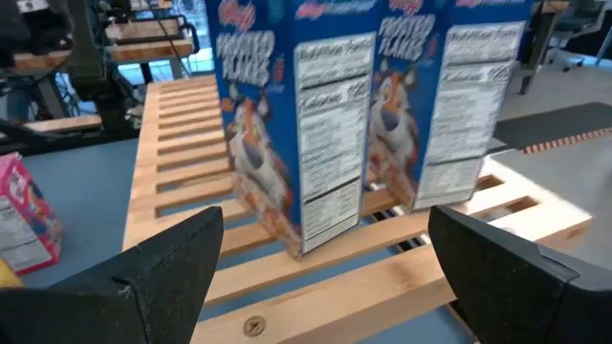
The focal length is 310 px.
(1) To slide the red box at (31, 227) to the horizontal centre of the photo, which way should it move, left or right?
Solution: right
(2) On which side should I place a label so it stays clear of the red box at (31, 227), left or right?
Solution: right
